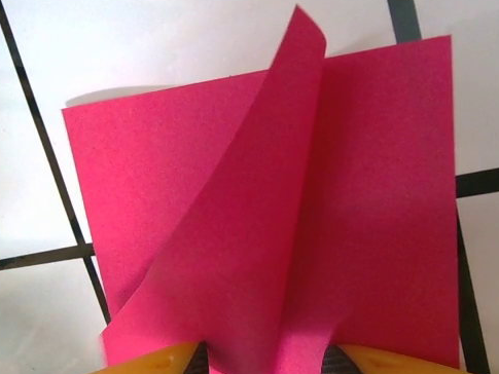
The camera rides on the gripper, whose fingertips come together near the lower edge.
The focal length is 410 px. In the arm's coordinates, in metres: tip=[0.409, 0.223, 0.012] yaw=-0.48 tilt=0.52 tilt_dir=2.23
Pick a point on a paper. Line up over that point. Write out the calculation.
Paper: pixel (272, 209)
Going straight down, the gripper lands at: (276, 356)
Offset right in the image ≈ 0.001 m
Offset up in the image ≈ 0.035 m
Image right, in the arm's axes = (cos(yaw), sin(yaw)) = (cos(-0.48), sin(-0.48)) = (0.887, -0.462)
Image up, in the arm's axes = (-sin(yaw), cos(yaw)) = (0.462, 0.887)
Move = offset right * image right + offset up * image up = 0.001 * (0.887, -0.462) + 0.035 * (0.462, 0.887) = (0.017, 0.031) m
New position = tip + move = (0.409, 0.223) + (0.017, 0.031) = (0.426, 0.254) m
Length of the move = sqrt(0.017^2 + 0.031^2) = 0.035 m
Lined up before moving (within 0.02 m)? 0.035 >= 0.02, so no
